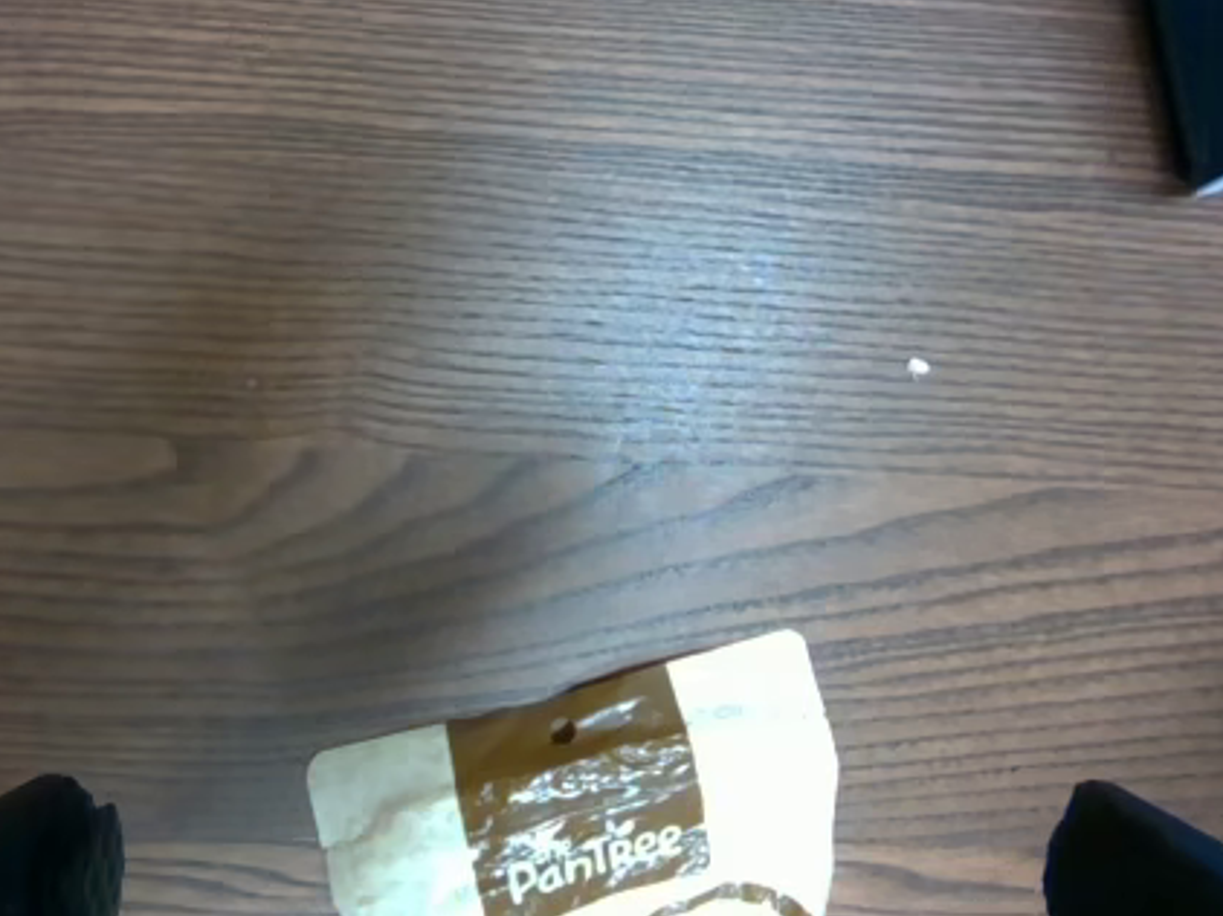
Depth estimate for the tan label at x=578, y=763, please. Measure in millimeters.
274

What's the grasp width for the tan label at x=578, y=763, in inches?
2.7

